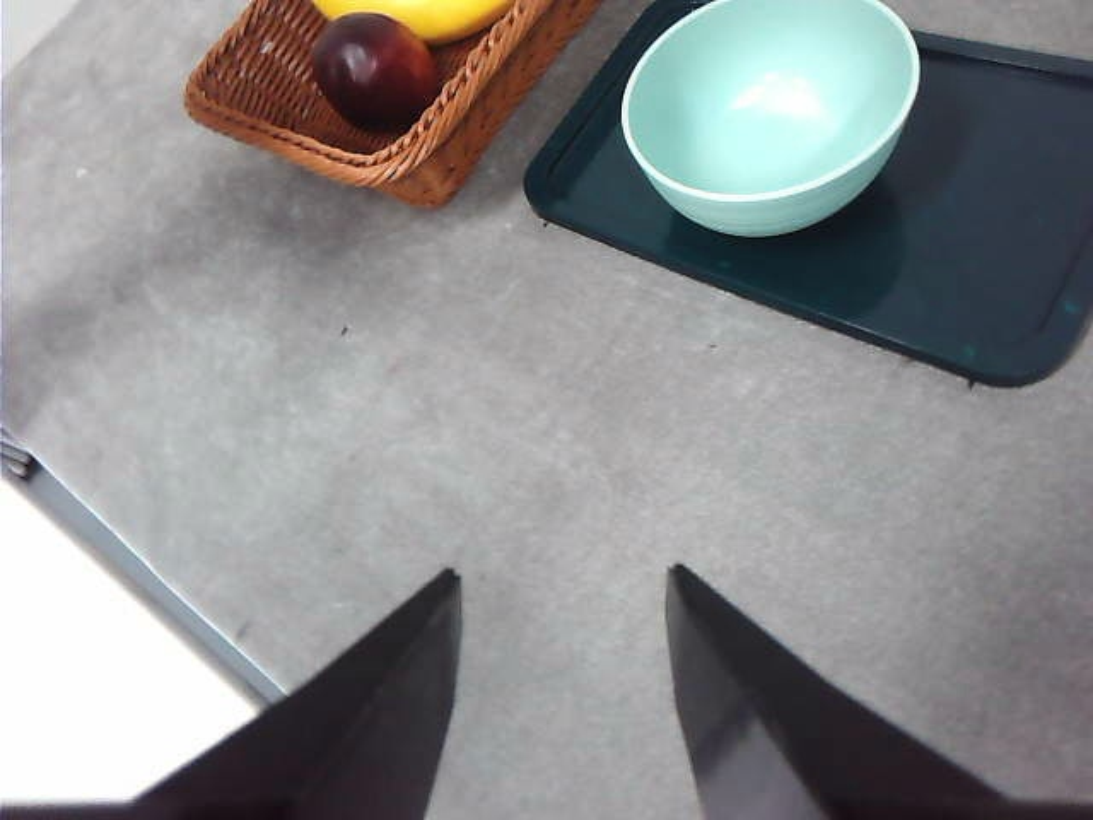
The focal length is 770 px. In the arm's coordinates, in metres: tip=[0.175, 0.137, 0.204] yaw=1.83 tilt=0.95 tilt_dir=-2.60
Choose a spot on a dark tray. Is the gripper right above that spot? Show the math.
Dark tray: pixel (958, 265)
Going straight down, the gripper lands at: (740, 739)
Offset right in the image ~ 0.110 m
Offset up in the image ~ 0.179 m
Image right, in the arm's axes = (cos(yaw), sin(yaw)) = (cos(1.83), sin(1.83)) = (-0.256, 0.967)
Image up, in the arm's axes = (-sin(yaw), cos(yaw)) = (-0.967, -0.256)
Move = offset right * image right + offset up * image up = 0.110 * (-0.256, 0.967) + 0.179 * (-0.967, -0.256) = (-0.201, 0.061) m
Target = tip + move = (0.175, 0.137) + (-0.201, 0.061) = (-0.026, 0.198) m
Distance to move = sqrt((-0.201)**2 + 0.061**2) = 0.210 m
Lined up (within 0.02 m)? 0.210 >= 0.02, so no
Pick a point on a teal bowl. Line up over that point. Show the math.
Teal bowl: pixel (769, 106)
Going straight down, the gripper lands at: (740, 739)
Offset right in the image ~ 0.047 m
Offset up in the image ~ 0.281 m
Image right, in the arm's axes = (cos(yaw), sin(yaw)) = (cos(1.83), sin(1.83)) = (-0.256, 0.967)
Image up, in the arm's axes = (-sin(yaw), cos(yaw)) = (-0.967, -0.256)
Move = offset right * image right + offset up * image up = 0.047 * (-0.256, 0.967) + 0.281 * (-0.967, -0.256) = (-0.284, -0.026) m
Target = tip + move = (0.175, 0.137) + (-0.284, -0.026) = (-0.109, 0.111) m
Distance to move = sqrt((-0.284)**2 + (-0.026)**2) = 0.285 m
Lined up before moving (within 0.02 m)? 0.285 >= 0.02, so no
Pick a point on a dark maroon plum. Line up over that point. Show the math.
Dark maroon plum: pixel (378, 77)
Going straight down, the gripper lands at: (740, 739)
Offset right in the image ~ -0.147 m
Offset up in the image ~ 0.323 m
Image right, in the arm's axes = (cos(yaw), sin(yaw)) = (cos(1.83), sin(1.83)) = (-0.256, 0.967)
Image up, in the arm's axes = (-sin(yaw), cos(yaw)) = (-0.967, -0.256)
Move = offset right * image right + offset up * image up = -0.147 * (-0.256, 0.967) + 0.323 * (-0.967, -0.256) = (-0.275, -0.225) m
Target = tip + move = (0.175, 0.137) + (-0.275, -0.225) = (-0.100, -0.088) m
Distance to move = sqrt((-0.275)**2 + (-0.225)**2) = 0.355 m
Lined up before moving (within 0.02 m)? 0.355 >= 0.02, so no
